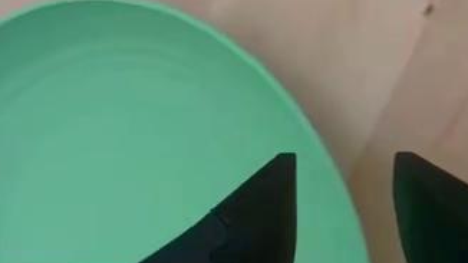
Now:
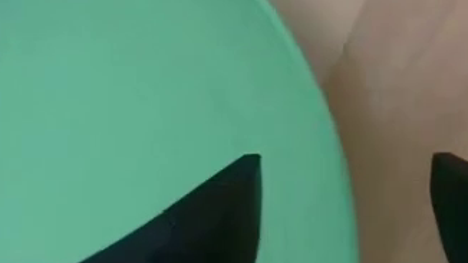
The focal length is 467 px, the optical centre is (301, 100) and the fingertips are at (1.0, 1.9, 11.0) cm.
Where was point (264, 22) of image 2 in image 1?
[286, 112]
